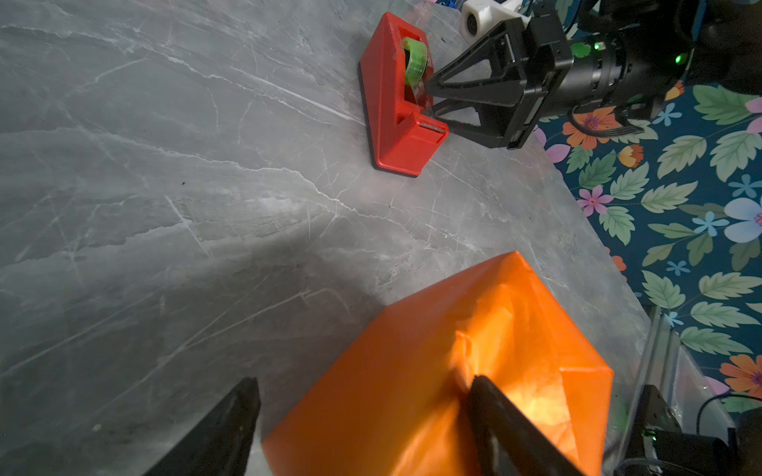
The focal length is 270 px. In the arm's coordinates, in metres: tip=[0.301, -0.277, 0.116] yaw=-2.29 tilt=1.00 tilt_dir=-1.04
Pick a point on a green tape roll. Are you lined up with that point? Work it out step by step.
Green tape roll: pixel (416, 50)
Spot straight below the gripper: (291, 388)
Gap right in the picture ≈ 0.076 m
Gap up in the picture ≈ 0.291 m
Picture right, in the arm's axes = (cos(yaw), sin(yaw)) = (cos(-2.29), sin(-2.29)) = (-0.659, -0.752)
Picture up, in the arm's axes = (-sin(yaw), cos(yaw)) = (0.752, -0.659)
Move = gap right * picture right + gap up * picture up = 0.076 * (-0.659, -0.752) + 0.291 * (0.752, -0.659) = (0.169, -0.249) m
Target = tip + move = (0.301, -0.277) + (0.169, -0.249) = (0.470, -0.526) m
Distance to move = sqrt(0.169^2 + (-0.249)^2) = 0.301 m
Lined up (within 0.02 m)? 0.301 >= 0.02, so no
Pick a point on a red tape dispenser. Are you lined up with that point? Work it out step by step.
Red tape dispenser: pixel (408, 136)
Spot straight below the gripper: (291, 388)
Gap right in the picture ≈ 0.076 m
Gap up in the picture ≈ 0.203 m
Picture right, in the arm's axes = (cos(yaw), sin(yaw)) = (cos(-2.29), sin(-2.29)) = (-0.659, -0.752)
Picture up, in the arm's axes = (-sin(yaw), cos(yaw)) = (0.752, -0.659)
Move = gap right * picture right + gap up * picture up = 0.076 * (-0.659, -0.752) + 0.203 * (0.752, -0.659) = (0.103, -0.191) m
Target = tip + move = (0.301, -0.277) + (0.103, -0.191) = (0.404, -0.468) m
Distance to move = sqrt(0.103^2 + (-0.191)^2) = 0.217 m
Lined up (within 0.02 m)? 0.217 >= 0.02, so no
